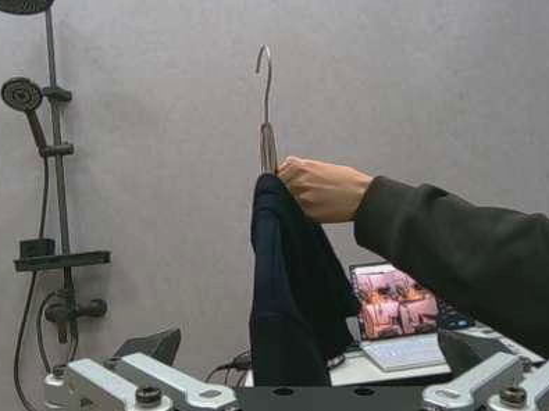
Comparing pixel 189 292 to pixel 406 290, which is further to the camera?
pixel 189 292

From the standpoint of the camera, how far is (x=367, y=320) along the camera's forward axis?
151.9 cm

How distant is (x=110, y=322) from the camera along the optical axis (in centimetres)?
176.0

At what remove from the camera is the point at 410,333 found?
152.8 cm

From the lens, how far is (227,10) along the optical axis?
1.838 metres

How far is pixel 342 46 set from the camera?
5.975 ft

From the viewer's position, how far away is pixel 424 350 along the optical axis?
4.547 ft

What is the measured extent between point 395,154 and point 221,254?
65.8cm

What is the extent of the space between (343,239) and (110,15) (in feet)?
3.547

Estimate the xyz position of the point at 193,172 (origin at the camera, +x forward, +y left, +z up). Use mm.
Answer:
(1796, 264, 107)

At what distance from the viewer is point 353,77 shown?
181.2cm

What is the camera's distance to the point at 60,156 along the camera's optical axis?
175.4 centimetres

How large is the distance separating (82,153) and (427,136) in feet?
3.742

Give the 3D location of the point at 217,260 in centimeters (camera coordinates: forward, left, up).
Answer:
(177.1, 18.4, -17.9)

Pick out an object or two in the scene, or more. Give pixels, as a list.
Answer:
- metal hook (264,99)

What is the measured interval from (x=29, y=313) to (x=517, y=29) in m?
1.865

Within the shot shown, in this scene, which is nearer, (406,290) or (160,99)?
(406,290)
